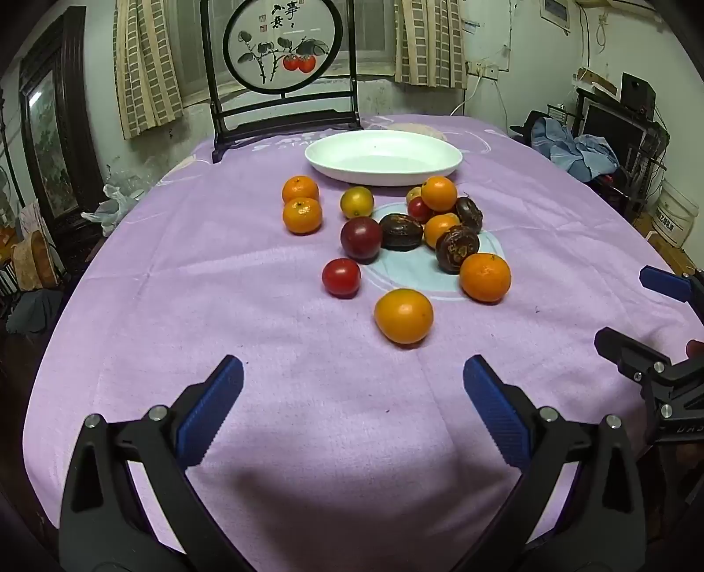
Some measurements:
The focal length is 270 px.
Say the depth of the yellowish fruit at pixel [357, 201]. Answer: approximately 28.2 centimetres
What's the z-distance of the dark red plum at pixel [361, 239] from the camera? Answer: approximately 23.1 centimetres
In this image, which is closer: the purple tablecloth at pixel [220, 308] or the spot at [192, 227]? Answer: the purple tablecloth at pixel [220, 308]
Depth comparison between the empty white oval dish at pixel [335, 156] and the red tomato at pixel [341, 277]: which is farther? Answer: the empty white oval dish
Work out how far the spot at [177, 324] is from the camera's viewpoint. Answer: approximately 19.8 centimetres
